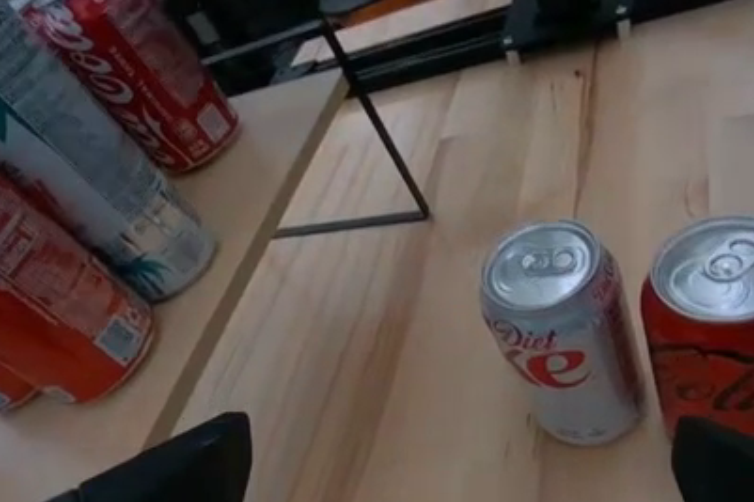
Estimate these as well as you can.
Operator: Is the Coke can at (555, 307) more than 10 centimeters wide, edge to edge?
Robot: no
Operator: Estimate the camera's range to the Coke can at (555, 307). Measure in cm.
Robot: 26 centimeters from the camera.
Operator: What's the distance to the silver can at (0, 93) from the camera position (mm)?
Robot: Depth: 241 millimeters.
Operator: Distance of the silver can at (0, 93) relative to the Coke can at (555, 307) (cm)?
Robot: ~24 centimeters
